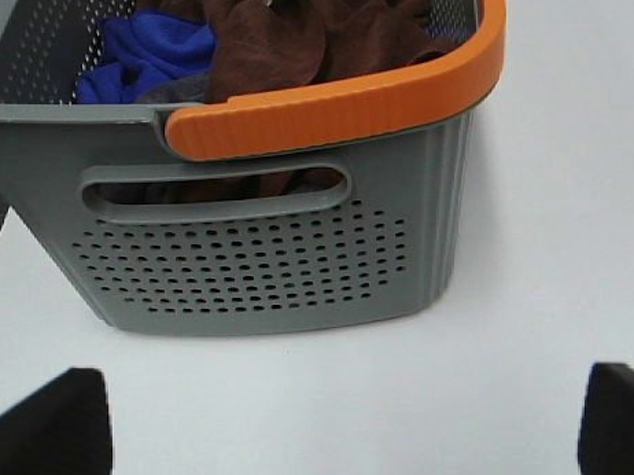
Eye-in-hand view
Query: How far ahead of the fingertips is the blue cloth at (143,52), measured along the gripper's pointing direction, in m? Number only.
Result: 0.377
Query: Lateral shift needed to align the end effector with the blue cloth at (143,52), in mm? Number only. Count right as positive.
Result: -131
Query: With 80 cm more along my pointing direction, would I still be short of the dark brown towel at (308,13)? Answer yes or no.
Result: no
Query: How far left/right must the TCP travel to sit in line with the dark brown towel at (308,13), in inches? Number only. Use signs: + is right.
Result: -0.8
